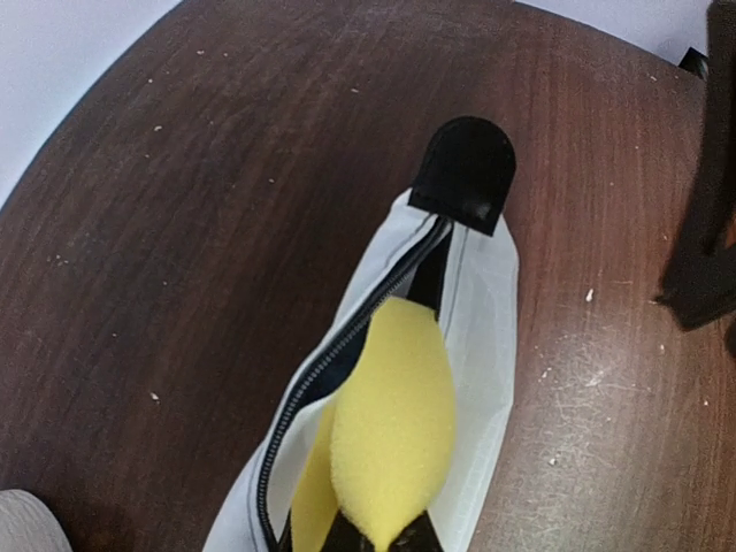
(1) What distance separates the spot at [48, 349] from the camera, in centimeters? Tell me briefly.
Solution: Seen from the camera, the spot at [48, 349] lies at a depth of 21 cm.
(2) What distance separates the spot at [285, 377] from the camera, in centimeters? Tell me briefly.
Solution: Seen from the camera, the spot at [285, 377] lies at a depth of 20 cm.
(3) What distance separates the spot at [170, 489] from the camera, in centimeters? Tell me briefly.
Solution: Seen from the camera, the spot at [170, 489] lies at a depth of 18 cm.
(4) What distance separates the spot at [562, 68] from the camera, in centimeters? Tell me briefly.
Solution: Seen from the camera, the spot at [562, 68] lies at a depth of 31 cm.
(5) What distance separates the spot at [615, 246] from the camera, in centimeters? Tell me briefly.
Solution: Seen from the camera, the spot at [615, 246] lies at a depth of 23 cm.
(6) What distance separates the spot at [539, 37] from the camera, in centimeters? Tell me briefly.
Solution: Seen from the camera, the spot at [539, 37] lies at a depth of 33 cm.
